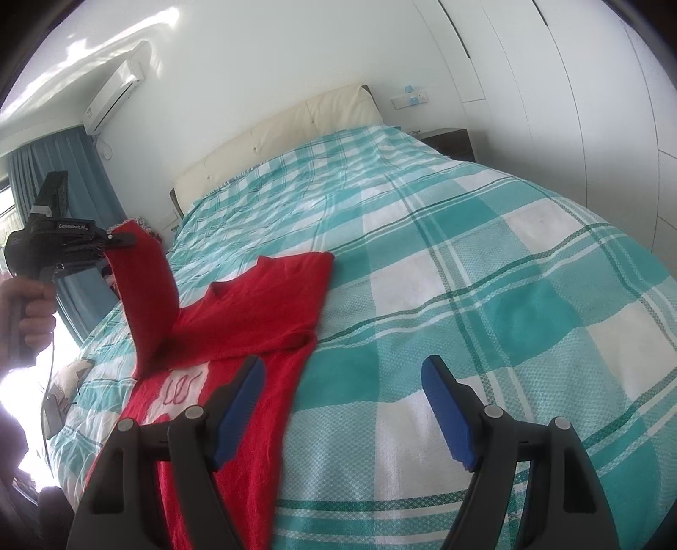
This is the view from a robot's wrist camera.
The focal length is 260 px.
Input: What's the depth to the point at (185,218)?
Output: 1595mm.
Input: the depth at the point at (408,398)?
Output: 163mm.
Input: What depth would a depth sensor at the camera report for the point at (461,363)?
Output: 166mm.
